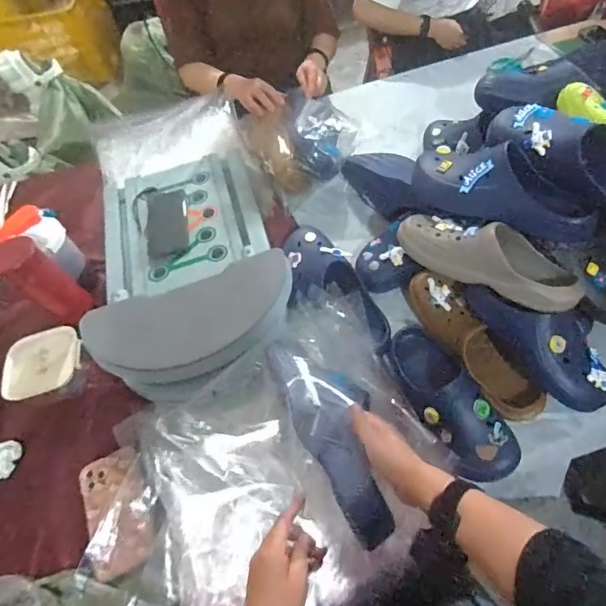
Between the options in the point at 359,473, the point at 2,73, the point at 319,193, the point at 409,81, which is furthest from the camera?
the point at 2,73

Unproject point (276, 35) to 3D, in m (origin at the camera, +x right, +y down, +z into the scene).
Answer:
(-0.071, -0.699, 1.159)

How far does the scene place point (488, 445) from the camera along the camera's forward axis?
2.175 feet

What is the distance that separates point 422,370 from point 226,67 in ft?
3.194

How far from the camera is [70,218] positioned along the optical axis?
1.088 meters

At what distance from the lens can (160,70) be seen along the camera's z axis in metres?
1.402

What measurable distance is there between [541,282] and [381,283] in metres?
0.275

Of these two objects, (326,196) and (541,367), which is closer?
(541,367)

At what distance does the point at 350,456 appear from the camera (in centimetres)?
58.9

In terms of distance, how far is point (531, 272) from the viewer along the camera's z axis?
65.8 cm

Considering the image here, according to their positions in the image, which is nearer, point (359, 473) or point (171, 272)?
point (359, 473)

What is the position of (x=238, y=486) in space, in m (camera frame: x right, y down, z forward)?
(-0.082, 0.245, 0.711)

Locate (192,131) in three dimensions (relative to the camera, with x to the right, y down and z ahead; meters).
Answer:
(-0.237, -0.377, 1.027)

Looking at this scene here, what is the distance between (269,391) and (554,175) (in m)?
0.545

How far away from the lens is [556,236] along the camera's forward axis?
2.138 ft

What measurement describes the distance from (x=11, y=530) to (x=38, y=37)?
2123 mm

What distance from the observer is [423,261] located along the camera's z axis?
2.383 feet

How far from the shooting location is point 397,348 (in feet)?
2.531

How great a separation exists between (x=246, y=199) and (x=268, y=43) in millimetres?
526

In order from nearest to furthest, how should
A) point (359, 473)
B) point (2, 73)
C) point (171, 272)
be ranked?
1. point (359, 473)
2. point (171, 272)
3. point (2, 73)

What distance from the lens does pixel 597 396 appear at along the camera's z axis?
0.631 m

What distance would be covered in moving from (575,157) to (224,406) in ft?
2.091

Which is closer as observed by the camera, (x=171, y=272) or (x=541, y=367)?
(x=541, y=367)
